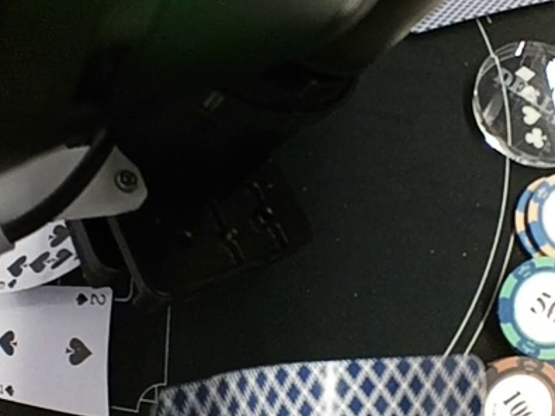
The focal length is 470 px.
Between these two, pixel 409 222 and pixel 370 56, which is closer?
pixel 370 56

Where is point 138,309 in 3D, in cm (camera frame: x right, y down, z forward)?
(-6.4, 4.6, 20.6)

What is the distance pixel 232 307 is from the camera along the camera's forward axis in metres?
0.20

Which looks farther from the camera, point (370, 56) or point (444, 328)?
point (444, 328)

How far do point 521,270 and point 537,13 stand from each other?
135 mm

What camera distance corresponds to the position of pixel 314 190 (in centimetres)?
20.1

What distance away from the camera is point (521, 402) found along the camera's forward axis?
0.14 metres

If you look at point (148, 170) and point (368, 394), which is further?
point (148, 170)

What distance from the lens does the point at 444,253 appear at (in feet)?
0.59

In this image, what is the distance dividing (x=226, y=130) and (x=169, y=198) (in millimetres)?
34

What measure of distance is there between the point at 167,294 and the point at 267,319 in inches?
3.17

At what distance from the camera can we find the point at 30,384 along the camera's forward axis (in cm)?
21.0

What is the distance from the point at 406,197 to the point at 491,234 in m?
0.04

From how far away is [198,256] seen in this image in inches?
5.05

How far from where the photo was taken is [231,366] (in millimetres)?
188

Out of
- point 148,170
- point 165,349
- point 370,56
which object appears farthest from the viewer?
point 165,349

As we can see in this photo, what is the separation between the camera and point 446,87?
20.0 cm

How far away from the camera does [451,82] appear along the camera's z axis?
20.0 cm

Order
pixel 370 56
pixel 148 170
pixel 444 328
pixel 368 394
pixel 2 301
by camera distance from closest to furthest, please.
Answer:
pixel 368 394 → pixel 370 56 → pixel 148 170 → pixel 444 328 → pixel 2 301

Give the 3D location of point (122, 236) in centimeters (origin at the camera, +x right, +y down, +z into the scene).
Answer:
(-4.0, 0.7, 11.8)

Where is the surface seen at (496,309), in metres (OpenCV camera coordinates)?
(0.085, 0.040, 0.168)

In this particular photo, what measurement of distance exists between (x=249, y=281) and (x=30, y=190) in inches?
4.51
